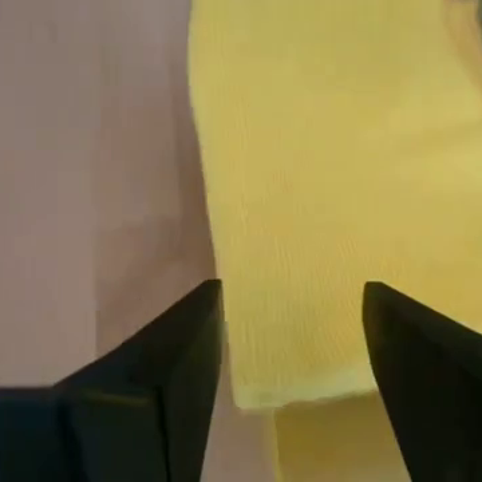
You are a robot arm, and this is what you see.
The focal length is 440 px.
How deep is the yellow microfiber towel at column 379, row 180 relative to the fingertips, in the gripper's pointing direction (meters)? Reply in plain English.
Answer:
0.085 m forward.
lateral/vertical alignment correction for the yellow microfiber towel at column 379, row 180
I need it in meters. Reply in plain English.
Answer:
Move 0.043 m to the right and 0.015 m up to align with the yellow microfiber towel at column 379, row 180.
